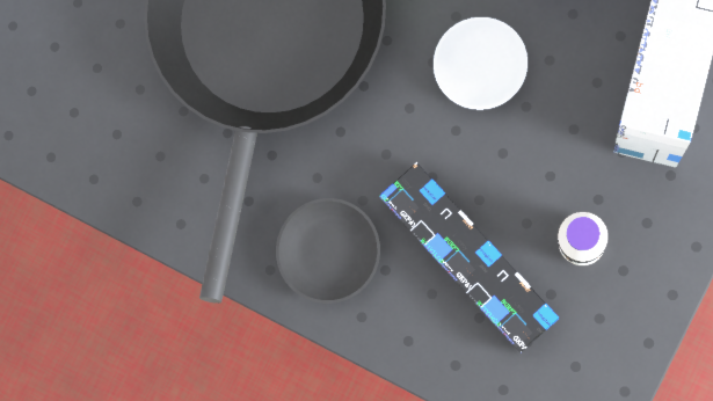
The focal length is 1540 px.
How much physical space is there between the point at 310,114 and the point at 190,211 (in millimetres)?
158

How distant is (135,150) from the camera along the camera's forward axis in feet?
5.081

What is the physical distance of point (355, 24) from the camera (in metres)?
1.529

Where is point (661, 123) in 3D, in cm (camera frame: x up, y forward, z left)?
(6.6, 131.6, -26.0)

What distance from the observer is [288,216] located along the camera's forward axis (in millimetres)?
1521

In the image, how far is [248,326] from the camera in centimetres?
240.9

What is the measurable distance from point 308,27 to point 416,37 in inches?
4.26

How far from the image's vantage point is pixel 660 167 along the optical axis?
147.9cm

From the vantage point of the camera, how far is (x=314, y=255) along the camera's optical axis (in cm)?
150.9

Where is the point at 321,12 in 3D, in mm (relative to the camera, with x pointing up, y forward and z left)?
(188, 1535, 35)

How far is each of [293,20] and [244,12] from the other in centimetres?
5.2

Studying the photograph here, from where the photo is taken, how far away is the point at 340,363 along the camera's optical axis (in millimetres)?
2384

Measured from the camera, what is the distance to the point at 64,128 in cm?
156.1

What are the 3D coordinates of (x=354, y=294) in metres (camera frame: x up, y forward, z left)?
(-0.091, 1.483, 0.002)

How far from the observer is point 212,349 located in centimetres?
241.2
